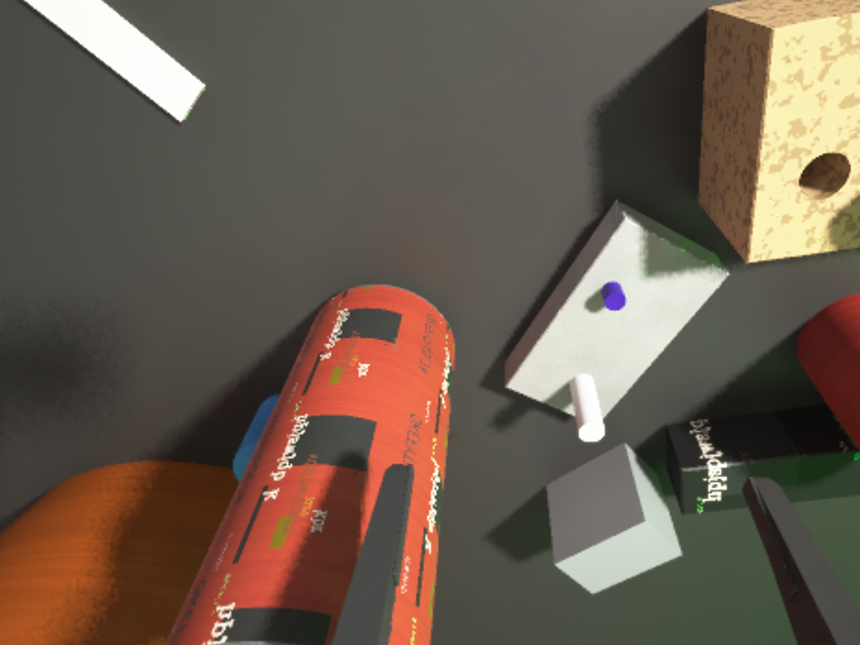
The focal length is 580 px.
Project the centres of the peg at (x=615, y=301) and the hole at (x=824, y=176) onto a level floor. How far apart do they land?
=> 61 mm
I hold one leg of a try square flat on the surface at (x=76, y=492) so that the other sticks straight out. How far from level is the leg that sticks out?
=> 9°
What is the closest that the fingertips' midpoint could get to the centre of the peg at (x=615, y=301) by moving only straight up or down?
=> 22 mm
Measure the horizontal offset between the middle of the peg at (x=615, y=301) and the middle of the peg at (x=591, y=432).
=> 39 mm
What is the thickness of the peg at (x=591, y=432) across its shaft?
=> 8 mm
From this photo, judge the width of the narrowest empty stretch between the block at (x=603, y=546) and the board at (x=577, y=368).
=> 28 mm
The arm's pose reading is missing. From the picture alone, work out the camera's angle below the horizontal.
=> 57°
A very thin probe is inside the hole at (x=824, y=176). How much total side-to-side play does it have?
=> 11 mm
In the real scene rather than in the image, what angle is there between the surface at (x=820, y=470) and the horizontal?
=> 0°
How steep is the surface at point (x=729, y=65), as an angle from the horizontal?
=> 90°
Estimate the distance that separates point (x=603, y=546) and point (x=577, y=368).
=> 71 mm
